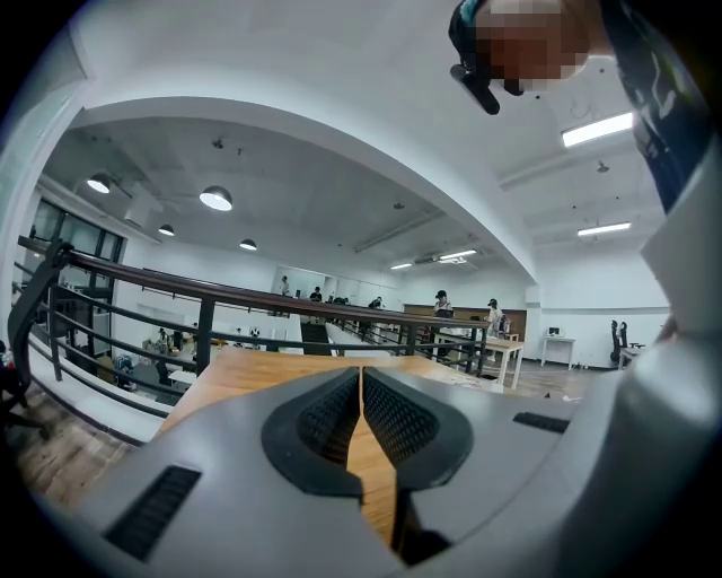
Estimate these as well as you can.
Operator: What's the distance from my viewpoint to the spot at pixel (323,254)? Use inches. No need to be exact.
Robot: Approximately 230 inches.
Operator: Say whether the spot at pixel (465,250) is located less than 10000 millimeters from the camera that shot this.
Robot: yes
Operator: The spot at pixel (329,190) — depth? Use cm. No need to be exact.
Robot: 351 centimeters from the camera.
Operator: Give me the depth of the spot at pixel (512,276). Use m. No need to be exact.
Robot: Around 3.98 meters.
